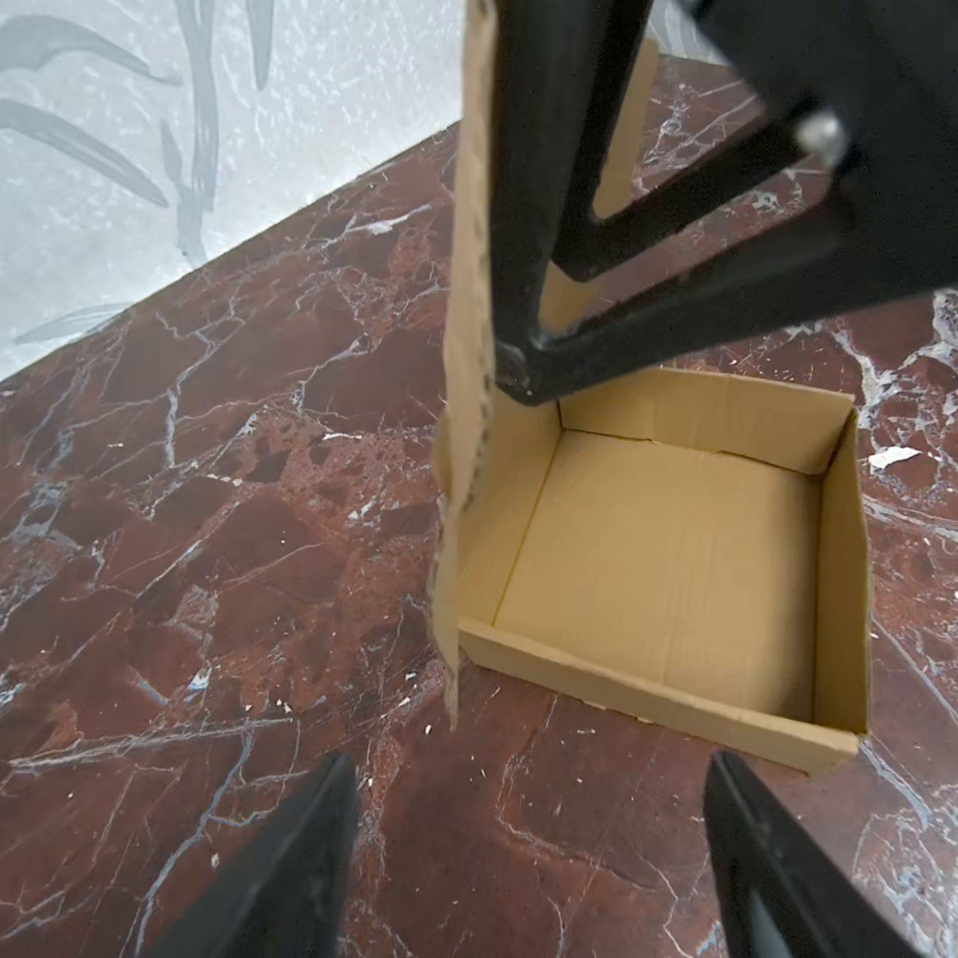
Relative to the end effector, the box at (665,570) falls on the right.
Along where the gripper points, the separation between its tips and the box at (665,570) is 163 millimetres.
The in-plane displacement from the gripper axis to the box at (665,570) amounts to 68 millimetres to the right and 77 millimetres down.
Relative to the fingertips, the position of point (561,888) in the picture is lower.
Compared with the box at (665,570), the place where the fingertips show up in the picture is lower.
